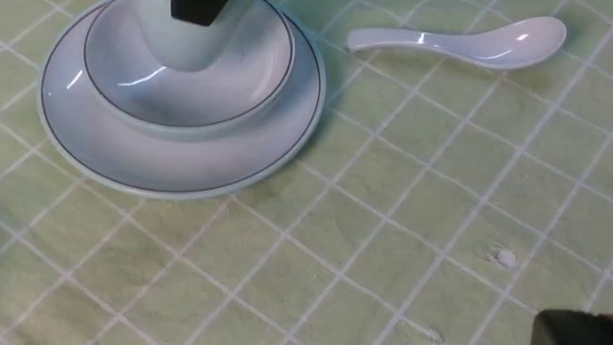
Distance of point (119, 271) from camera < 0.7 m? yes
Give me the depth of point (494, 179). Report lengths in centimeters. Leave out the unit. 50.3
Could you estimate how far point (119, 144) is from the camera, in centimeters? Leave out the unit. 48.7
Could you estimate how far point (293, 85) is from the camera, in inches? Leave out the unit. 20.5
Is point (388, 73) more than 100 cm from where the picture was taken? no
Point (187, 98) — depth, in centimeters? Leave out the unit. 51.3
